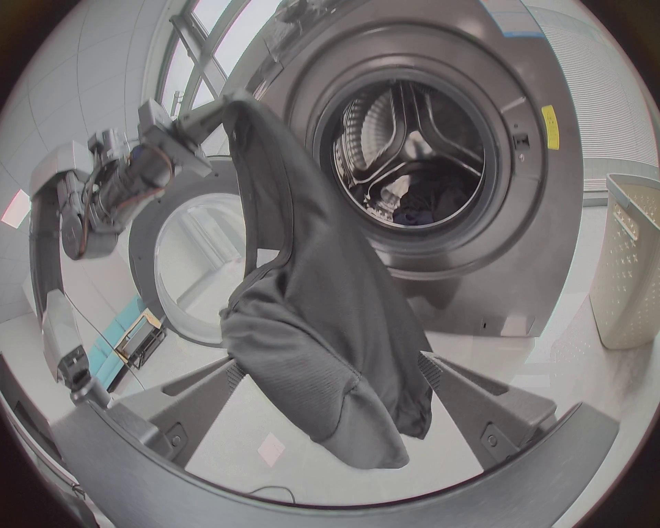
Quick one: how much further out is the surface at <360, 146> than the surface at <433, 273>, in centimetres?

18.2

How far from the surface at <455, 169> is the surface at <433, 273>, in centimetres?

31.5

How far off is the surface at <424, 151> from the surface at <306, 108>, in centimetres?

34.2

